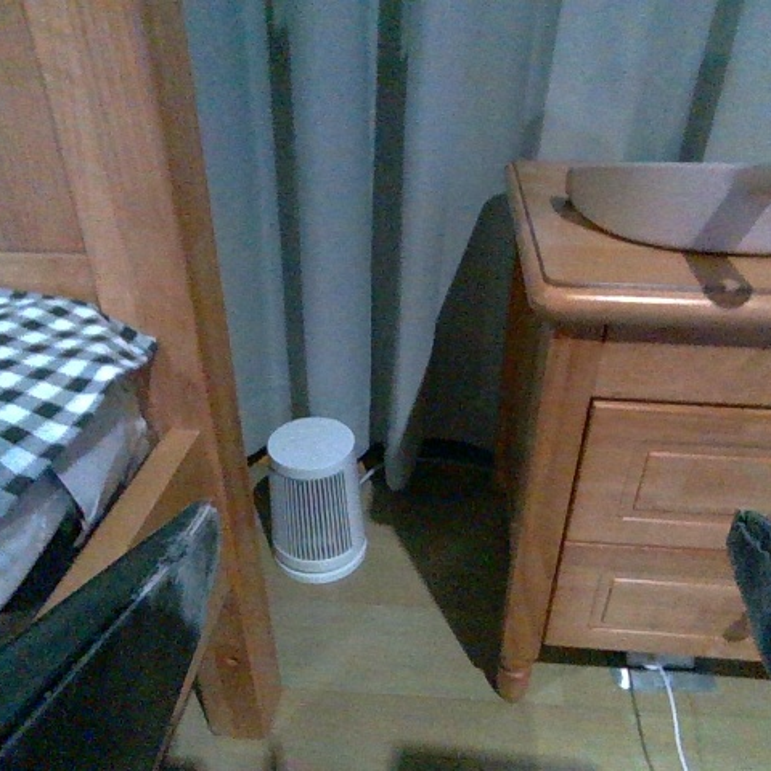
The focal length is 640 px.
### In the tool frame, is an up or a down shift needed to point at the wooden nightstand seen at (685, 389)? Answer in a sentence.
To aim directly at the wooden nightstand seen at (685, 389), the end effector must shift, in its own frame, down.

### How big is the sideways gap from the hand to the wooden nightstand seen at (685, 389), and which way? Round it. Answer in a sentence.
Measured sideways from the fingers, the position of the wooden nightstand seen at (685, 389) is 19 cm to the right.

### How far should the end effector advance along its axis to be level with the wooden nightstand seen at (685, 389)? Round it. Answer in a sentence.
Along where the gripper points, the separation between its tips and the wooden nightstand seen at (685, 389) is 33 cm.

